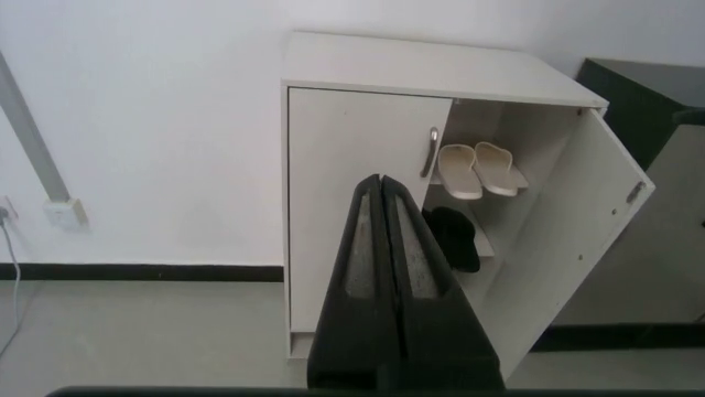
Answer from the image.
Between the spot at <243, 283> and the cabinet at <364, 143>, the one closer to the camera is the cabinet at <364, 143>.
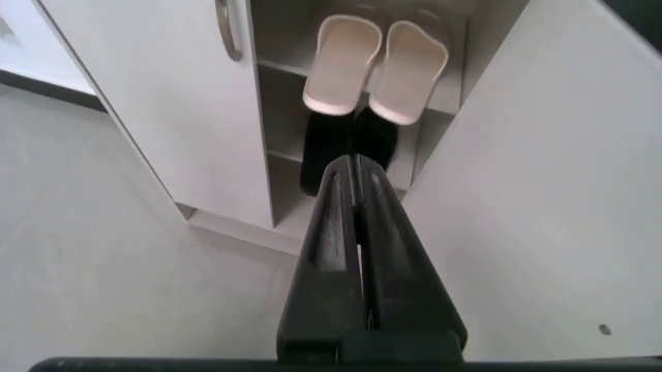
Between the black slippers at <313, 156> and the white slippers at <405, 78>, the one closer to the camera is the white slippers.
